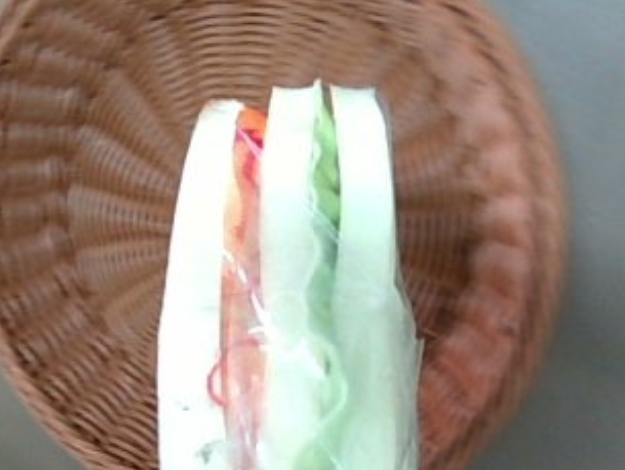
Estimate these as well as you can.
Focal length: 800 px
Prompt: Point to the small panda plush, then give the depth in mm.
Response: Small panda plush not visible.

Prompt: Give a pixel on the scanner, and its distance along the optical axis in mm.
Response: Not in the image.

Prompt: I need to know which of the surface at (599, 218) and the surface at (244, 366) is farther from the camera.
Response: surface at (599, 218)

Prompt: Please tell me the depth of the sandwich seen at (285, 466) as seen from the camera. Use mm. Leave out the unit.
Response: 129

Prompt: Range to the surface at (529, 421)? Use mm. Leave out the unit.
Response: 386

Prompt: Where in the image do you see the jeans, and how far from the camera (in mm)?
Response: Can't see any jeans.

